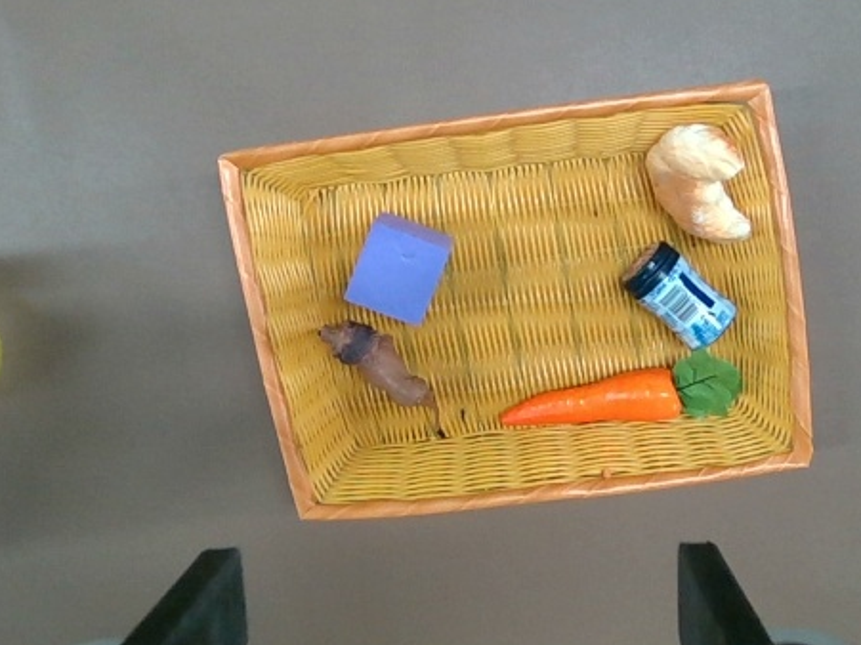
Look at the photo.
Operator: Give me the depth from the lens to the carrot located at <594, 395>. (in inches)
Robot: 22.8 inches
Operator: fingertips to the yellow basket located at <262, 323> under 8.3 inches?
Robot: no
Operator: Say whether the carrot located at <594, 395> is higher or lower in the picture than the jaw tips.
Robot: higher
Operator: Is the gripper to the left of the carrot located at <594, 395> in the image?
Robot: yes
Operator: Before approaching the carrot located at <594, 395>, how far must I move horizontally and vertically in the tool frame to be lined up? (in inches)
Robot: right by 3.1 inches, down by 2.9 inches
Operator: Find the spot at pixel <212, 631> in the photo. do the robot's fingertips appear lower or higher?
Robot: higher
